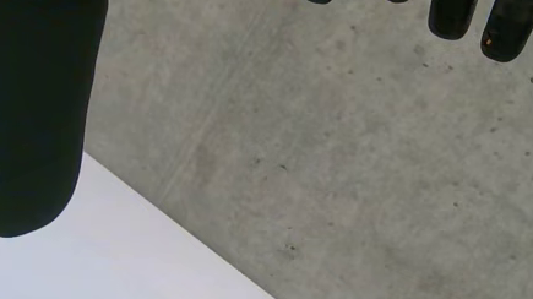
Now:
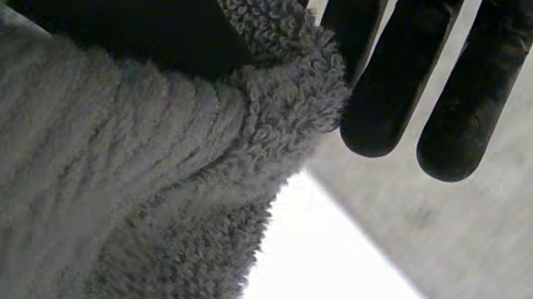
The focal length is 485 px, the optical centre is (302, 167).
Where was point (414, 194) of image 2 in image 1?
[280, 234]
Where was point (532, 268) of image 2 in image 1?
[377, 276]
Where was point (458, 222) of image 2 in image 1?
[317, 250]
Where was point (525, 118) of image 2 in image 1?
[351, 161]
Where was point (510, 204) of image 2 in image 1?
[353, 229]
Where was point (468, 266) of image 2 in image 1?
[331, 284]
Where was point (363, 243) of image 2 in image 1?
[245, 282]
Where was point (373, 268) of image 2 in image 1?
out of view
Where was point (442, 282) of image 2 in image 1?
out of view
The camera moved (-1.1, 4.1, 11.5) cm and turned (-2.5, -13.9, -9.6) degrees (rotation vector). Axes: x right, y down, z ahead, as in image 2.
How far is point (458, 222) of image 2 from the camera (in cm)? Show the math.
Match in image 1: (317, 250)
Lens distortion: small
With the camera's turn undone = (317, 250) rotated by (2.5, 13.9, 9.6) degrees = (424, 242)
Shift in x = 424 - 458 = -34 px
Pixels from centre = 424 - 302 = 122 px
Depth = (focal length * move right - pixels from centre * move ahead) / shift = (485 * (-1.1) - 122 * 11.5) / (-34) = (-533.5 - 1403) / (-34) = -1936.5 / (-34) = 57.0 cm
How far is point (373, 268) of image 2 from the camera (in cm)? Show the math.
Match in image 1: out of view, so can't triangulate
Estimated depth: about 56.0 cm
